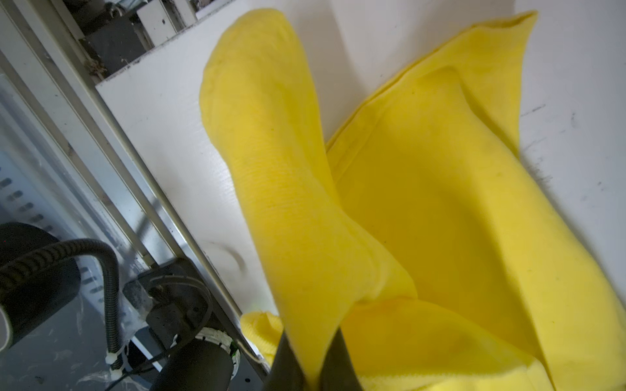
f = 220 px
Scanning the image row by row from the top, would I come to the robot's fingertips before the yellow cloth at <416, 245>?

no

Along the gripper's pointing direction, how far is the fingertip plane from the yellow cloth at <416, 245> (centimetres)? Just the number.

9

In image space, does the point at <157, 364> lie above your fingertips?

no

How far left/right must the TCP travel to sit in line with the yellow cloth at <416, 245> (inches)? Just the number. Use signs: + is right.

4

